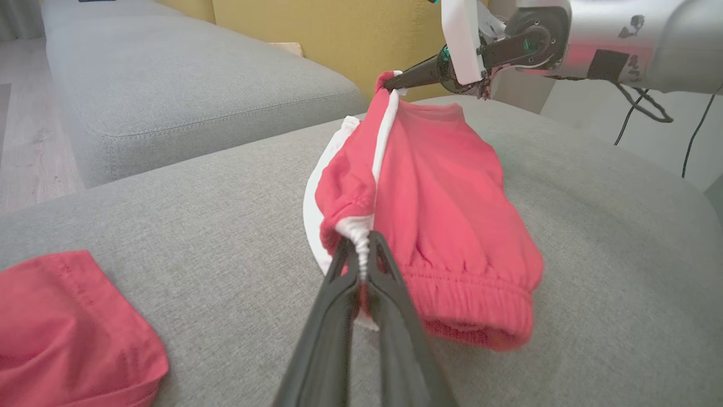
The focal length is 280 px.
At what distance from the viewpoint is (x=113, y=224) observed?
19.8 cm

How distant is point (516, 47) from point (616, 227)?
0.207 m

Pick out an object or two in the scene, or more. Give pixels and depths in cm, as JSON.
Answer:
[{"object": "red garment", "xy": [61, 334], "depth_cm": 10.5}]

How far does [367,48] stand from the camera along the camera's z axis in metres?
0.667

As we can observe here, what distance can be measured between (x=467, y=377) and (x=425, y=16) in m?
0.674

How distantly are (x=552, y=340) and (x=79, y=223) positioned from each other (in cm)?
34.1

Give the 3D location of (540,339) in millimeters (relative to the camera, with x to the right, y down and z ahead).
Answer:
(112, 77, 169)

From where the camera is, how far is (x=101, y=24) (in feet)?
2.592

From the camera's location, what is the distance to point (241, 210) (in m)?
0.223

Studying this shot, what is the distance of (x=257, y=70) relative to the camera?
566 millimetres

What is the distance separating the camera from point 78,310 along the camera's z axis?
124 mm

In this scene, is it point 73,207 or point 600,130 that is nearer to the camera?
point 73,207

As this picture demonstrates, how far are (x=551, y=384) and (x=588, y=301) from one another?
8.3 centimetres

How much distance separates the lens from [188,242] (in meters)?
0.191

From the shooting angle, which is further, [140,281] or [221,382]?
[140,281]

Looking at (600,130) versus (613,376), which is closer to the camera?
(613,376)

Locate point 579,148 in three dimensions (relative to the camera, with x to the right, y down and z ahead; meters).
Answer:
(0.330, -0.101, 0.408)

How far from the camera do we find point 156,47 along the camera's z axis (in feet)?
2.007
